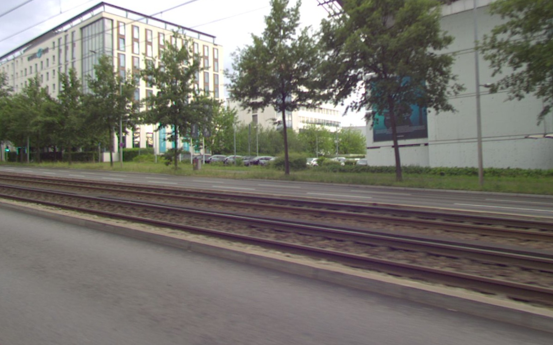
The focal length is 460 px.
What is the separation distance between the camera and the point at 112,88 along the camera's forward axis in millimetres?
46773

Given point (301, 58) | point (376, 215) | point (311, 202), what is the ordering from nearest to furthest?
1. point (376, 215)
2. point (311, 202)
3. point (301, 58)

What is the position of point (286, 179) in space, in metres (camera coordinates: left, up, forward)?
(-0.67, -0.41, 29.09)

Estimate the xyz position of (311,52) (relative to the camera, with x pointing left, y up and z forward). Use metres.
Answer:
(-2.13, 7.19, 27.97)

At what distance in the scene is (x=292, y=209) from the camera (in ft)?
37.9

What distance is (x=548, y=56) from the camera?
16.6m

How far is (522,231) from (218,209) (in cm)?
726

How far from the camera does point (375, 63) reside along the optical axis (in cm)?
2663

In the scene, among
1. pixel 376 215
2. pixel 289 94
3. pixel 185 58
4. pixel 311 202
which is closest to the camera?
pixel 376 215

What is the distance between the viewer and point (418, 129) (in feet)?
136

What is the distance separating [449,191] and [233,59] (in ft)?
55.6

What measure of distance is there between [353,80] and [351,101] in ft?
5.53

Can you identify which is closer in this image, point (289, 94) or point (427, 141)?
point (289, 94)

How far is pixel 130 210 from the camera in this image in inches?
497

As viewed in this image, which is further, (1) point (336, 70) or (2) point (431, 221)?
(1) point (336, 70)

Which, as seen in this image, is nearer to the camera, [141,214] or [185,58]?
[141,214]

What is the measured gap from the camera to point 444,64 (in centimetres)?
2394

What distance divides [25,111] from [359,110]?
5434 centimetres

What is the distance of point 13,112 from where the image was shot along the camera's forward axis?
2530 inches

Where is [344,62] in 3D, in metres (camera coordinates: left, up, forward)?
(-3.45, 5.45, 23.02)

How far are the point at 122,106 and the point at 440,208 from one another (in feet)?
135

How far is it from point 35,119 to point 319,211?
203ft

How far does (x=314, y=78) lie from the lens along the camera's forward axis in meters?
26.0
